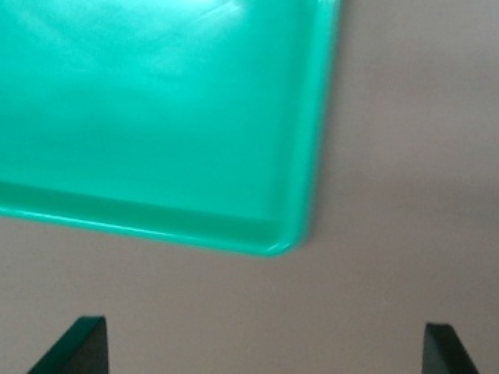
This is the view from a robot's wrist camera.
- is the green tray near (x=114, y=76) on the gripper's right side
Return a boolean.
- false
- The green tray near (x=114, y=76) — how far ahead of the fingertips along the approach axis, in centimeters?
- 26.3 cm from the fingertips.
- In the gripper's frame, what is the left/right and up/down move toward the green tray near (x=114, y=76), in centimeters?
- Go 13.5 cm left and 9.7 cm up.
